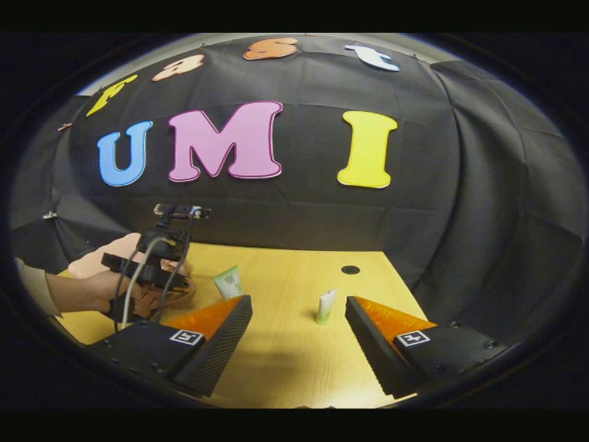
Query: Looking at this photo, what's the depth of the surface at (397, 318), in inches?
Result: approximately 3.5 inches
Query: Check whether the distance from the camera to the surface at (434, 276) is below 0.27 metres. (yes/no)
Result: no
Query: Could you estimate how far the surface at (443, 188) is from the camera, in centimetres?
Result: approximately 48.6 centimetres
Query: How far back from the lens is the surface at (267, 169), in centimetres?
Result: approximately 49.6 centimetres
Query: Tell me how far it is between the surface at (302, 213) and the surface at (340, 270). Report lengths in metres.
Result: approximately 0.226 metres
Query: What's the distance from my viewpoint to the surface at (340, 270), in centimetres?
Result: approximately 51.2 centimetres
